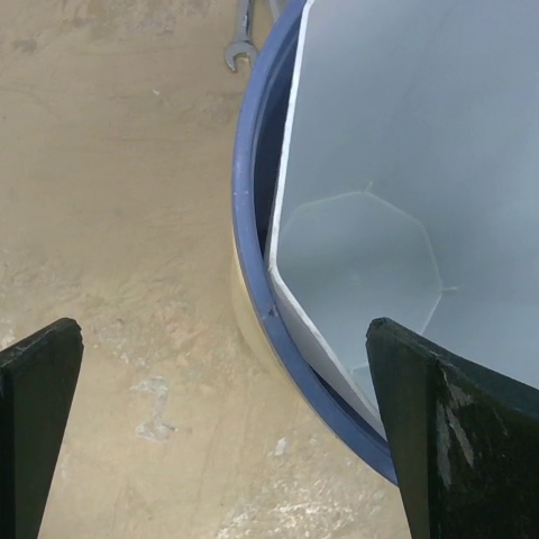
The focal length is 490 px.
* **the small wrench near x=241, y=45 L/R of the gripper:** Right.
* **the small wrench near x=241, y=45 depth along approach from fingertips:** 41 centimeters.
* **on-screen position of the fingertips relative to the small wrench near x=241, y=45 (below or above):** Below.
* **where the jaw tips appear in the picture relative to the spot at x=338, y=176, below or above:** Below.
